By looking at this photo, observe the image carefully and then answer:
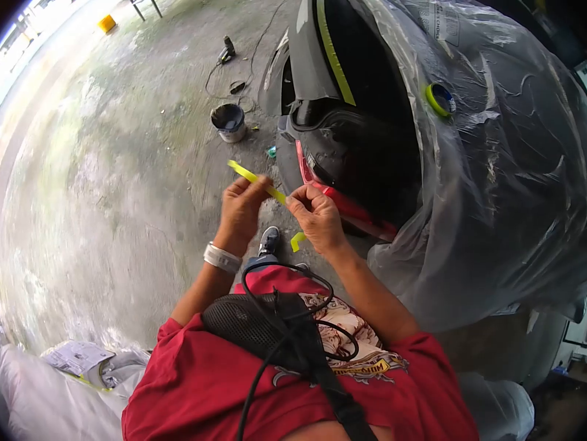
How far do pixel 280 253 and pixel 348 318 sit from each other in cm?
106.8

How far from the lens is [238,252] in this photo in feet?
1.27

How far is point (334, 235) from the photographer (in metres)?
0.35

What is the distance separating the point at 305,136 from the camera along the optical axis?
1.842ft

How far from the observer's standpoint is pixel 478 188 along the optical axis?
369 mm

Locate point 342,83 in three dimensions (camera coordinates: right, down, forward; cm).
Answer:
(9.0, -25.1, 35.4)

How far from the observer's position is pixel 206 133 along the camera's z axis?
1.51m

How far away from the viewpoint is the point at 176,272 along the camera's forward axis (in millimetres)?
1371

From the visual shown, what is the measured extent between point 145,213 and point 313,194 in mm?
1510

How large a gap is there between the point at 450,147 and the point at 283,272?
0.58m

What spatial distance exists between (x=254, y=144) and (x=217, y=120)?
0.33 metres

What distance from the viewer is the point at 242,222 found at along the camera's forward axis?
0.38 meters

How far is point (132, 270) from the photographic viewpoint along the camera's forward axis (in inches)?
52.02

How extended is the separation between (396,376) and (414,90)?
0.49 m

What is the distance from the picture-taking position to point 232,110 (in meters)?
1.35

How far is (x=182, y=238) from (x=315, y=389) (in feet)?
4.76

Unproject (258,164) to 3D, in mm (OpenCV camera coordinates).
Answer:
(-235, -382, 1501)

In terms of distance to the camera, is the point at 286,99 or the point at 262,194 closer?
the point at 262,194

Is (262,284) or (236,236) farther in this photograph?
(262,284)

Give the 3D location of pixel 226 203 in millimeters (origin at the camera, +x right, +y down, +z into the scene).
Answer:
(-113, -29, 372)
